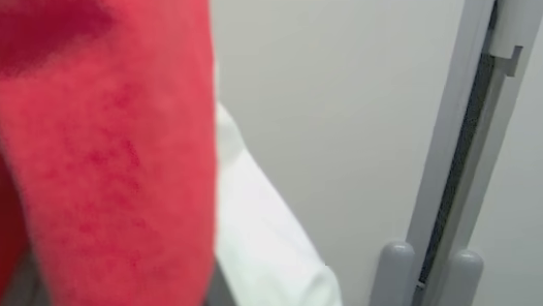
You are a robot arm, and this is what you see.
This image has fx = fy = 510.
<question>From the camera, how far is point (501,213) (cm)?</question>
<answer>71.2</answer>
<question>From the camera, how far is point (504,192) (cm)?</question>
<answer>70.0</answer>
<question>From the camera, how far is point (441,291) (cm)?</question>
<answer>75.1</answer>
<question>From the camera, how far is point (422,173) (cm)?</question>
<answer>68.4</answer>
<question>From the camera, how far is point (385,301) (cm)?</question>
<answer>75.5</answer>
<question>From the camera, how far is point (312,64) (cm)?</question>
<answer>61.5</answer>
